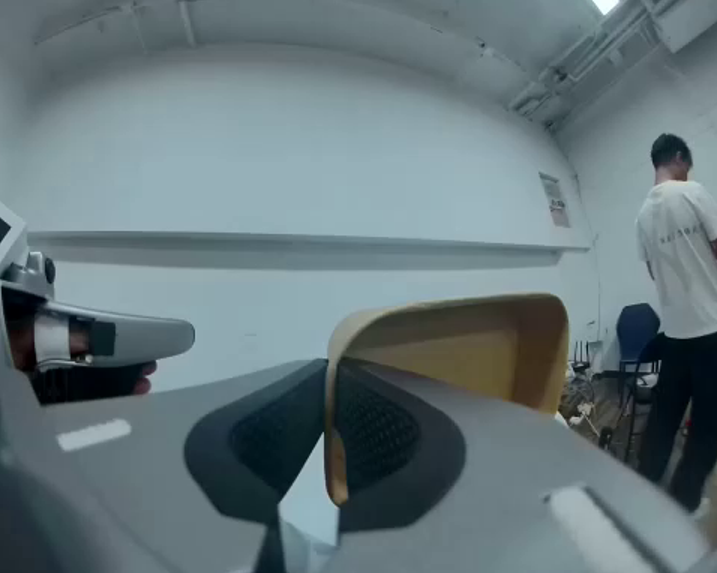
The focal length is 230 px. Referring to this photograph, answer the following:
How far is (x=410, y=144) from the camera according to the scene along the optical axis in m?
1.309

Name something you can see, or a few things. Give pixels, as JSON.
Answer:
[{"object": "tan wall", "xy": [455, 345]}]

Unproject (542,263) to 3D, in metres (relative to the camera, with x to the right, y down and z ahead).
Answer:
(1.674, -0.160, 1.783)

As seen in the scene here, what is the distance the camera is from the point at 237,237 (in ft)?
3.423

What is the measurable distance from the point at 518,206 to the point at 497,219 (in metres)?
0.337

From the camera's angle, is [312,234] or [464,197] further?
[464,197]

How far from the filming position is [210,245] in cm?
107.6

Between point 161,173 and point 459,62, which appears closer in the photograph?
point 161,173

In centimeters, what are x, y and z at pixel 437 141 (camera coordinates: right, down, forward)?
(58.3, -100.5, 138.0)

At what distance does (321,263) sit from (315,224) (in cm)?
24.2

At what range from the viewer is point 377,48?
1241 millimetres

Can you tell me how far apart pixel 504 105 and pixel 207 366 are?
336.9 cm

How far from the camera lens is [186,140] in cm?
90.2

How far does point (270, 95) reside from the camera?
1.055 meters

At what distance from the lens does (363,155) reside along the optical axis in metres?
1.203

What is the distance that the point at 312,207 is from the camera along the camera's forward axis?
1.092m

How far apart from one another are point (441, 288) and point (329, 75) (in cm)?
168.3

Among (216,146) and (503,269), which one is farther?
(503,269)
